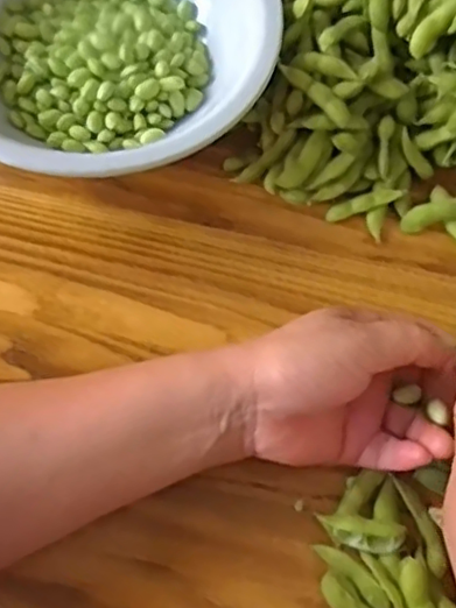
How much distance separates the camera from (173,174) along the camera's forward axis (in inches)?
17.52

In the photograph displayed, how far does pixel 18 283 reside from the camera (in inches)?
16.09

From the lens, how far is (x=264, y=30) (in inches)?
16.33

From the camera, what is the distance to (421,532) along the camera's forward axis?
15.03 inches

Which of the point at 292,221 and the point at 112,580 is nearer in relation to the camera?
the point at 112,580

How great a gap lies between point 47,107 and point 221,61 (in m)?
0.11

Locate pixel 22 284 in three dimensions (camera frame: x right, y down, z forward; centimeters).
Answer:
(-12.2, -1.2, 41.0)

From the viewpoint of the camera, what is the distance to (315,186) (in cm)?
43.3

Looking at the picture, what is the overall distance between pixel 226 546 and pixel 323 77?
0.28 m

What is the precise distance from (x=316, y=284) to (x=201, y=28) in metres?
0.19

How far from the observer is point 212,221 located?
0.44 metres

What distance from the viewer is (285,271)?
0.43 metres

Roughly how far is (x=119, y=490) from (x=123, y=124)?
21.9 cm

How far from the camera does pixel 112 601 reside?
361 millimetres

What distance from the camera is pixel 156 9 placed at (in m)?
0.47

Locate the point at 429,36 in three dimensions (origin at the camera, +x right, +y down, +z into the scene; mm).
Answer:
(118, -158, 416)

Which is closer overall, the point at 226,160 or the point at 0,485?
the point at 0,485

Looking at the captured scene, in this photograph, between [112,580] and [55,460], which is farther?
[112,580]

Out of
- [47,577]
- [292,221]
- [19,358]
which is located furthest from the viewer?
[292,221]

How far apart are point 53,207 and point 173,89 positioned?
0.10 m

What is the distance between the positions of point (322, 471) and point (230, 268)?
13.0cm

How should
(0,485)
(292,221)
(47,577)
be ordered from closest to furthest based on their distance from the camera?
(0,485) → (47,577) → (292,221)

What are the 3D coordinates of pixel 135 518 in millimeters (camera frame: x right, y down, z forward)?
(-50, 115, 379)
